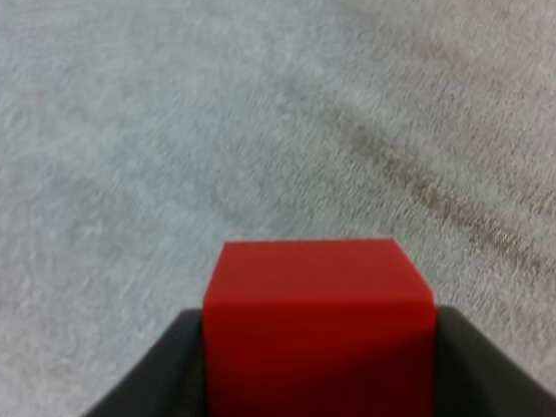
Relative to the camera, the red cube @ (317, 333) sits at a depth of 11.3cm.
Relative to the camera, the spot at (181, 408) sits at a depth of 9.6cm.
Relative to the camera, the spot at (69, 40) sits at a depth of 33.7cm.
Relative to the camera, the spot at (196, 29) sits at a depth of 33.4cm.
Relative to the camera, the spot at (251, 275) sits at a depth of 12.6cm.
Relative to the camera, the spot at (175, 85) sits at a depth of 33.5cm.
